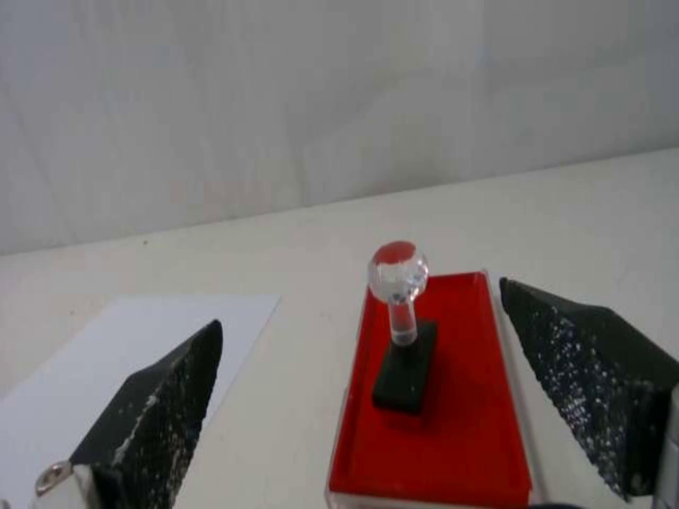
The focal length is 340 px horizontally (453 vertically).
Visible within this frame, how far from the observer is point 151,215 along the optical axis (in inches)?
19.49

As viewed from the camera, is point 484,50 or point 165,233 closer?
point 484,50

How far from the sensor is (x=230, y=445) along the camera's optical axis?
0.707 feet

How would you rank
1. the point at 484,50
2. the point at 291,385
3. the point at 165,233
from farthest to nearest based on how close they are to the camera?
the point at 165,233
the point at 484,50
the point at 291,385

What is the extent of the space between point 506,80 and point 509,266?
165mm

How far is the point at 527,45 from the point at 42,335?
0.553 meters

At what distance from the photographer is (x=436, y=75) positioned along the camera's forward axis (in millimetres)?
362

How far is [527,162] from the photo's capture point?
384mm

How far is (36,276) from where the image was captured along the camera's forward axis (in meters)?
0.482

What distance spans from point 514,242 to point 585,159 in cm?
15.9

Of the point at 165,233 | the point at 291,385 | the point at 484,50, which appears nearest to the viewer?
the point at 291,385

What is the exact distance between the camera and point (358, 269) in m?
0.324

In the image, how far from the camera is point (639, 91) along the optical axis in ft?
1.124

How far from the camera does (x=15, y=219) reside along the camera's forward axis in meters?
0.558

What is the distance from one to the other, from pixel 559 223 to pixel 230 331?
0.303 metres

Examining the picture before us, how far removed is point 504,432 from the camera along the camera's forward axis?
0.183 m

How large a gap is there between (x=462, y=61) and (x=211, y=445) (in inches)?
13.68

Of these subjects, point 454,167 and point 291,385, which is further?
point 454,167

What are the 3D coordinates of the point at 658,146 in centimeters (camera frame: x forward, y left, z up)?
(36.1, -33.8, 8.8)

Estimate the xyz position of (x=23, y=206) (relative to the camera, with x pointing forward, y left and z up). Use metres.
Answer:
(0.543, 0.505, 0.061)

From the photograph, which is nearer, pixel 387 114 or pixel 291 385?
pixel 291 385

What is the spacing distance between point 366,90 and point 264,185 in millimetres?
158

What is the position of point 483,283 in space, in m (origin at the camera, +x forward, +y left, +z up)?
(0.267, -0.112, -0.016)
